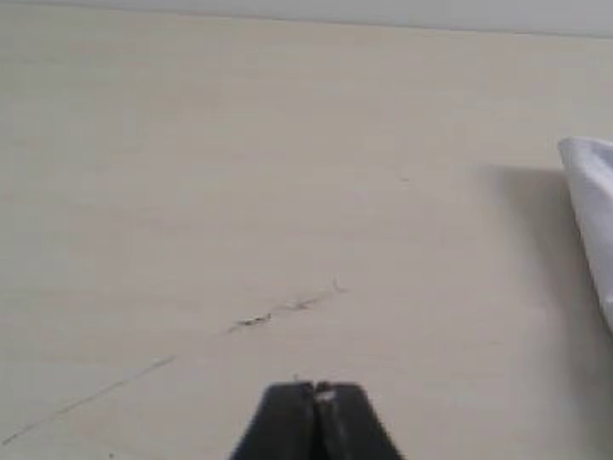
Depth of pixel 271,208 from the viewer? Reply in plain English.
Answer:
The camera is 18.1 inches from pixel 271,208.
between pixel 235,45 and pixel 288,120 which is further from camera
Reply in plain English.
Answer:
That would be pixel 235,45.
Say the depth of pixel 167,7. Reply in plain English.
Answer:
26.1 inches, roughly.
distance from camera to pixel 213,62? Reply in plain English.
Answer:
Close to 23.7 inches.
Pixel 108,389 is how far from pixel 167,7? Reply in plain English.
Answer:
Best guess: 15.7 inches.
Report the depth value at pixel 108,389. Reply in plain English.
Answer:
The depth is 13.7 inches.
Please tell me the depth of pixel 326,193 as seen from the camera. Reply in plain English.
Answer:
About 18.7 inches from the camera.
